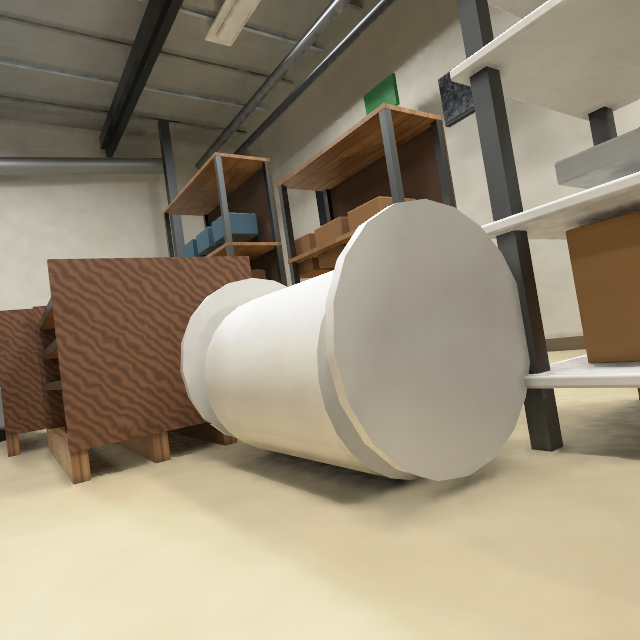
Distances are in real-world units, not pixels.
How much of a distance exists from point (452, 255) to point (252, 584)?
85.5cm

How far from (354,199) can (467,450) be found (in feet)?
9.596

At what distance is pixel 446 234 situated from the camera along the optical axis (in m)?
1.188

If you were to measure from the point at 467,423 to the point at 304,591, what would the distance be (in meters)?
0.582

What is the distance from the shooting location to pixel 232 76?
697.8cm

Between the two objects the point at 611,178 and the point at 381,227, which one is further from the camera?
the point at 611,178

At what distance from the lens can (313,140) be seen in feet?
24.074

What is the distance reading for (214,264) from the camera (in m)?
2.149

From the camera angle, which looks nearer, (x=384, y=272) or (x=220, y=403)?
(x=384, y=272)

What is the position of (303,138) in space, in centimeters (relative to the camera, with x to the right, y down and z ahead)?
(-26.5, -291.8, 755.9)

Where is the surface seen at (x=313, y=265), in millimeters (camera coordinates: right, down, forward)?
(-50, -420, 3625)

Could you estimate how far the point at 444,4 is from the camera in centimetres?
510.7

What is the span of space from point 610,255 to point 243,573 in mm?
1167

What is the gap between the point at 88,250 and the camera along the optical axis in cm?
763.9

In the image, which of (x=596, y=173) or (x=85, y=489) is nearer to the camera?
(x=596, y=173)

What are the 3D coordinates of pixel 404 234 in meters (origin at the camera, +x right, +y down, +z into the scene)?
(0.199, -0.201, 1.105)

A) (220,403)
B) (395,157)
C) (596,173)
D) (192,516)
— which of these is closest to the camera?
(192,516)

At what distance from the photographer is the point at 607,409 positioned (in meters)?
1.698

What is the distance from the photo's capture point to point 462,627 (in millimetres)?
598

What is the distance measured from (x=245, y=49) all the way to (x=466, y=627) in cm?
719.6

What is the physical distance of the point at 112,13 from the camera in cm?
542.3

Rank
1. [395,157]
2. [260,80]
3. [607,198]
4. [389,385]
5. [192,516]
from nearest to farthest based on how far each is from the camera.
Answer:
1. [389,385]
2. [607,198]
3. [192,516]
4. [395,157]
5. [260,80]

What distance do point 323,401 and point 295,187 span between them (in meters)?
3.048
